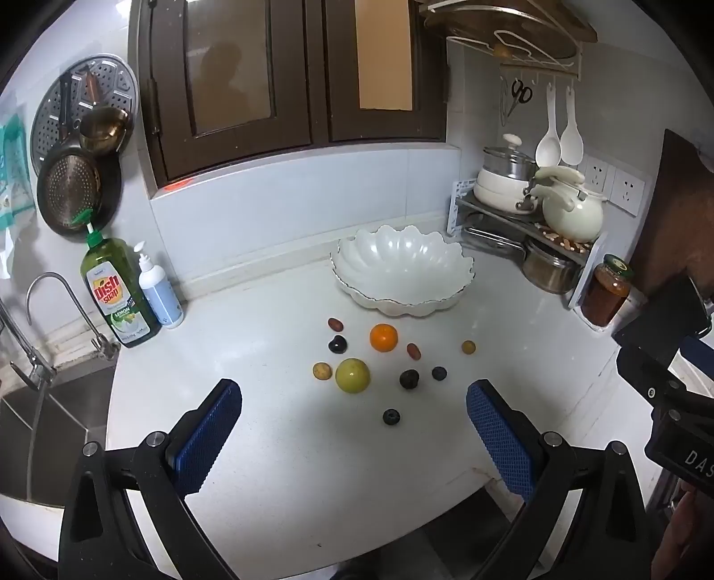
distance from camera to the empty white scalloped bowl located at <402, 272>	58.6 cm
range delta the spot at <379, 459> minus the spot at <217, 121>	-14.5 cm
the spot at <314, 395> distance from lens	37.0 cm
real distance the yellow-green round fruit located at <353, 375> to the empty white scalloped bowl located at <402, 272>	30.1 cm
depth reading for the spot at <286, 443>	31.2 cm
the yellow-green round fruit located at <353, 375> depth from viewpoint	35.4 cm
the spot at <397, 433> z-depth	32.0 cm
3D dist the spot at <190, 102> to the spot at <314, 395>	61.6 cm
